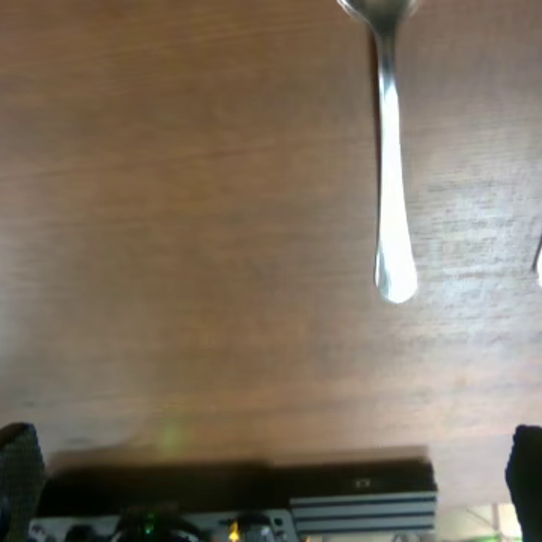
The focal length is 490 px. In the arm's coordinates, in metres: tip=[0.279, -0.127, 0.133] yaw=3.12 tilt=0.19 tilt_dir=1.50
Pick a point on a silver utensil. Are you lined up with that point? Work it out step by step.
Silver utensil: at (402, 286)
Where the gripper would land: (275, 161)
Offset right in the picture ~ 0.065 m
Offset up in the picture ~ -0.067 m
Picture right, in the arm's axes = (cos(yaw), sin(yaw)) = (cos(3.12), sin(3.12)) = (-1.000, 0.022)
Picture up, in the arm's axes = (-sin(yaw), cos(yaw)) = (-0.022, -1.000)
Move = offset right * picture right + offset up * picture up = 0.065 * (-1.000, 0.022) + (-0.067) * (-0.022, -1.000) = (-0.064, 0.068) m
Target = tip + move = (0.279, -0.127) + (-0.064, 0.068) = (0.215, -0.059) m
Distance to move = sqrt((-0.064)**2 + 0.068**2) = 0.093 m
Lined up (within 0.02 m)? 0.093 >= 0.02, so no
